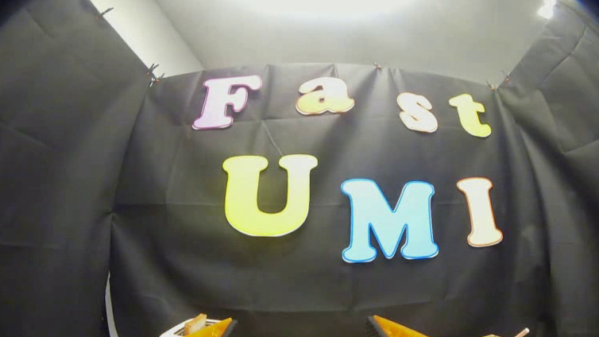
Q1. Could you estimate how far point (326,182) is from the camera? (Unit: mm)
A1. 853 mm

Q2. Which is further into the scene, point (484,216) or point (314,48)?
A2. point (314,48)

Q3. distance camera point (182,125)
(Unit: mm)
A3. 984 mm

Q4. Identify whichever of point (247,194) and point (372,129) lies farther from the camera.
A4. point (372,129)

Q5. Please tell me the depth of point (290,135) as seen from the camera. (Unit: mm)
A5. 946 mm

